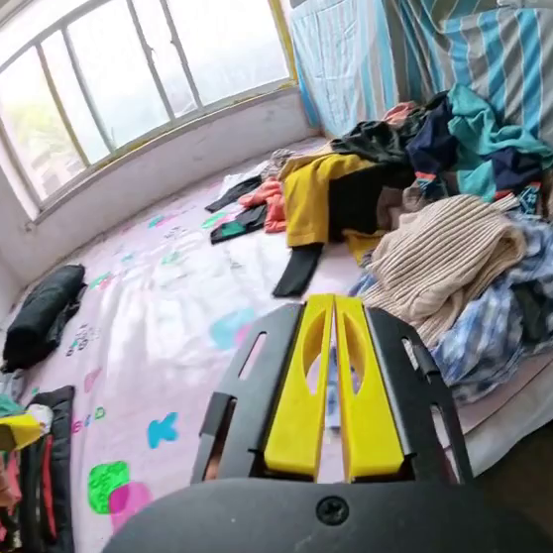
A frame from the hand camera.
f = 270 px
What's the depth of pixel (272, 296) in this frame, in inches? Digits only. 31.1
Given pixel (239, 147) and pixel (371, 226), return the one closer to the camera. pixel (371, 226)
Which object has the greater depth, pixel (122, 147) or pixel (446, 67)? pixel (122, 147)
Give me the range from the camera to pixel (367, 296). (Unit: inches) Digits only. 21.7
